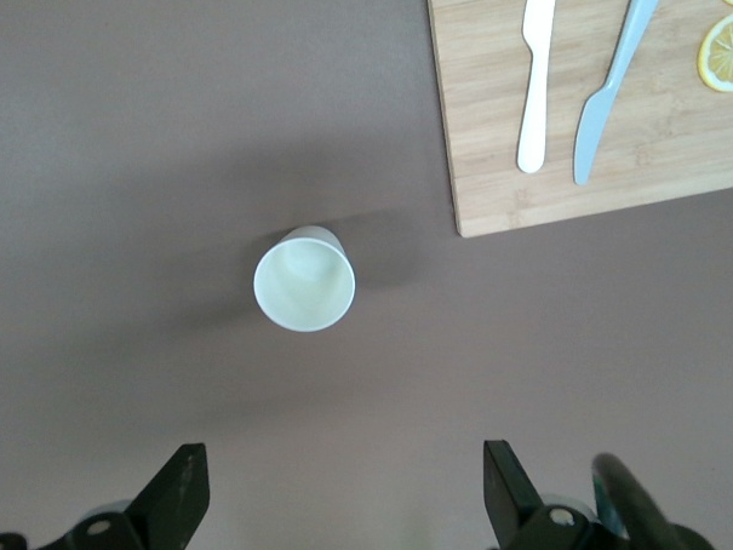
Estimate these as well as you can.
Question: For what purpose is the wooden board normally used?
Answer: It is normally used as a surface for cutting food.

Question: If I drew a straight line from the surface at (584, 207) to the surface at (202, 419), how long would it be?
Answer: Around 42.6 cm.

Question: How far do you reckon the wooden cutting board seen at (494, 130) is from the surface at (34, 70)?
Answer: Around 37.2 cm.

Question: How far apart are the surface at (121, 85) and the surface at (338, 159) in real space, point to point?
Answer: Around 18.3 cm.

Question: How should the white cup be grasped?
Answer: Gently, by its outer sides.

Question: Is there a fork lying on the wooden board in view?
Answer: No, there is no fork in view on the wooden board.

